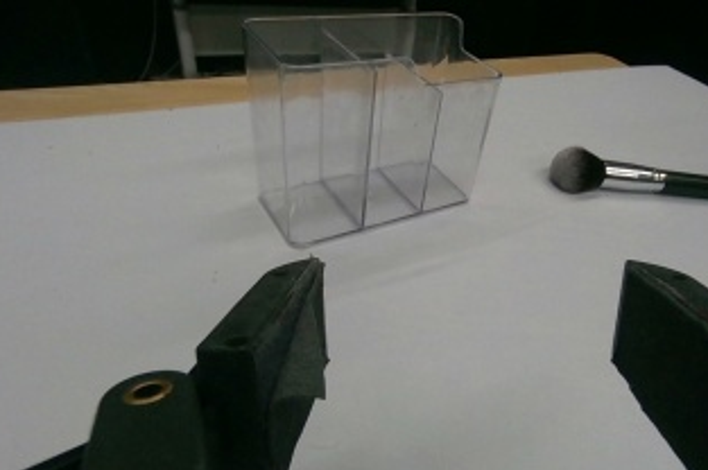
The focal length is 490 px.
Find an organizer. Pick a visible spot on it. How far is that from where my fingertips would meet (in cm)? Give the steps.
Where the fingertips would meet: pixel (465, 304), depth ~ 11.4 cm
Organizer: pixel (374, 96), depth ~ 23.3 cm
Ahead = object depth - fingertip depth = 23.3 - 11.4 = 11.9 cm
Right of the fingertips ~ -3.3 cm
Down from the fingertips ~ -9.1 cm
Straight-line distance = sqrt(ahead**2 + right**2 + down**2) = sqrt(11.9**2 + (-3.3)**2 + (-9.1)**2) = 15.3 cm
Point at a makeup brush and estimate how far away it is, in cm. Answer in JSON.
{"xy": [580, 172], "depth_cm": 35.1}
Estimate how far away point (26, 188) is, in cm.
27.4
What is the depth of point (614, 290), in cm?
28.8
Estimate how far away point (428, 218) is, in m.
0.31
